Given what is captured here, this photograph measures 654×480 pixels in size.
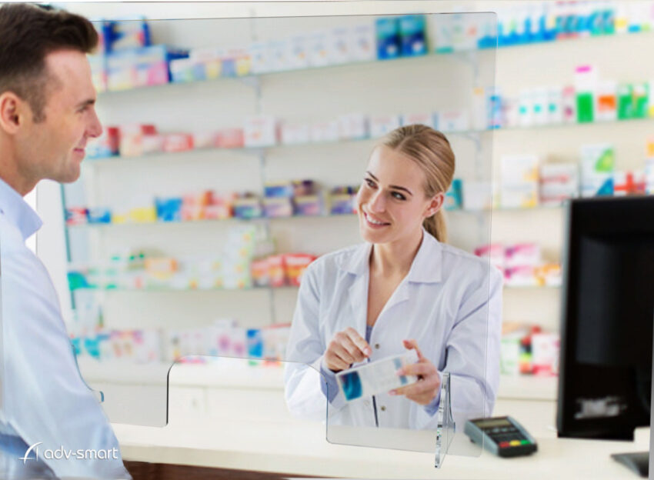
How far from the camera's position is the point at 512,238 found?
9.36 ft

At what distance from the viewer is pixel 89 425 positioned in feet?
2.88

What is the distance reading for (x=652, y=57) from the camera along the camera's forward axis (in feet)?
9.02

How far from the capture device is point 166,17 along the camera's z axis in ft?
3.08

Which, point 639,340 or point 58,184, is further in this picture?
point 639,340

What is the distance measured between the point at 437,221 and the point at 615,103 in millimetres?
2258

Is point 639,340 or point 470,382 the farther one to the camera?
point 639,340

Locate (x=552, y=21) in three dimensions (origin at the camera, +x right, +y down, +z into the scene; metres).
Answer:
(1.01, -0.98, 2.78)

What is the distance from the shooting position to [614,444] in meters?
1.40

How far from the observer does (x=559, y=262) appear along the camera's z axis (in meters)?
2.80

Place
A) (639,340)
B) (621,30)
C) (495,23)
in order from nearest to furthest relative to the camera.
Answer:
(495,23) → (639,340) → (621,30)

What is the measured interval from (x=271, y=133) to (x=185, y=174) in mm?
154

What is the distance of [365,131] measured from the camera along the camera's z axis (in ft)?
2.83

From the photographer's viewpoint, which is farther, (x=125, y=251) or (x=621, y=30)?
(x=621, y=30)

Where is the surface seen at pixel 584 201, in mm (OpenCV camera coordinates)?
(487, -73, 1178)

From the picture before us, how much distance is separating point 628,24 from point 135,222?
2.57m

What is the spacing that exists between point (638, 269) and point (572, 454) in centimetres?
44

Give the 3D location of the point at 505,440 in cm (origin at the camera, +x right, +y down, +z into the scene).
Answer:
(38, 42, 131)

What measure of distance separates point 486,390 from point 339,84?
1.57 ft

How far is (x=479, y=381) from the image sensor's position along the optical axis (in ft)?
2.85

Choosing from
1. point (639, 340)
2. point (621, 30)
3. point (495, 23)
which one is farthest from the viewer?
point (621, 30)

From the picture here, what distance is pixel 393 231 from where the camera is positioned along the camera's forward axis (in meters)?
0.87

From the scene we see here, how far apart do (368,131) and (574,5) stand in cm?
234
